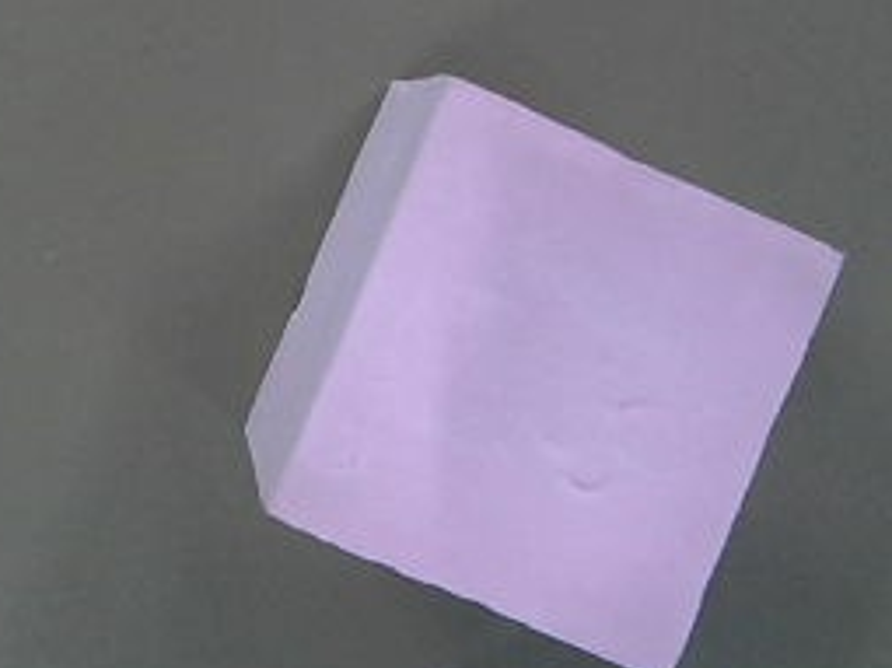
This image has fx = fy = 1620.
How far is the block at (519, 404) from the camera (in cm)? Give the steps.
Physical size ≈ 6.2 cm
Endpoints: (443, 586), (624, 157)
Size in the image = √((624 − 443)² + (586 − 157)²) = 466 px
Depth = focal length × physical size / size in the image = 1620 × 6.2 / 466 = 21.6 cm
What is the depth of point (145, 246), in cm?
26.8
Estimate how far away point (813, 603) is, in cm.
28.1
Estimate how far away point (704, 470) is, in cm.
21.8
